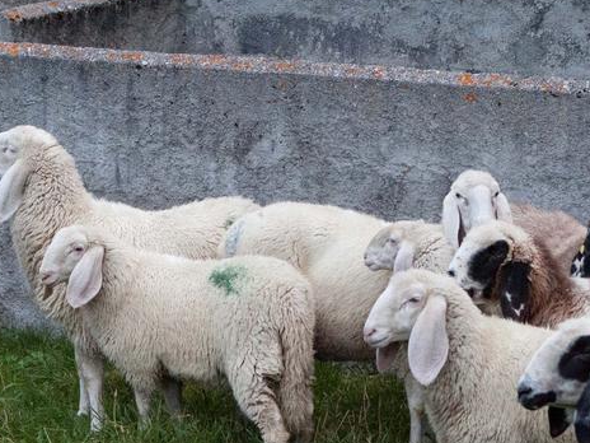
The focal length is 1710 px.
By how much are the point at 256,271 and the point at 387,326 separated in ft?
2.68

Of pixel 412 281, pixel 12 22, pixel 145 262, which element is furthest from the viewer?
pixel 12 22

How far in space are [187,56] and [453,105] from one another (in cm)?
122

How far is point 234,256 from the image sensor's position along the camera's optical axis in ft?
21.0

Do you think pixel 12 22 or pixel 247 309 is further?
pixel 12 22

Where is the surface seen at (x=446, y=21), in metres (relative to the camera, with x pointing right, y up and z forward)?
(0.82, 1.08, 9.28)

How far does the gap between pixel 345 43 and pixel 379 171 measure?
267cm

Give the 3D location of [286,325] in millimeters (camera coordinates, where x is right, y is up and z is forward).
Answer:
(-28, -360, 5951)

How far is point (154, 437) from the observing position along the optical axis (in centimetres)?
627

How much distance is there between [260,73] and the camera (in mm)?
7185

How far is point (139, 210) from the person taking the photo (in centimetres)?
716

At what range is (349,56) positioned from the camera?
963 cm

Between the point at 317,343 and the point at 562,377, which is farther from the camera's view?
the point at 317,343

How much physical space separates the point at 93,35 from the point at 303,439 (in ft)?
11.4

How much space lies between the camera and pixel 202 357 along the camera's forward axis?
6.14m

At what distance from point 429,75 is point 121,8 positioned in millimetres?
2823

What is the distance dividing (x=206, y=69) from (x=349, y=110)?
0.65 meters

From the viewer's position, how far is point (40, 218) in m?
6.82

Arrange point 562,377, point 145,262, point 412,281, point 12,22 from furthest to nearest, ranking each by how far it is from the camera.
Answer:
point 12,22
point 145,262
point 412,281
point 562,377

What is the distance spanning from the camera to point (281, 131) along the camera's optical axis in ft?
23.6

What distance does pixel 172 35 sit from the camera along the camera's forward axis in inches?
384

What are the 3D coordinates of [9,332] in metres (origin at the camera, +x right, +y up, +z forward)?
(-1.29, -0.50, 7.83)

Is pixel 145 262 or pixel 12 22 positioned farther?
pixel 12 22
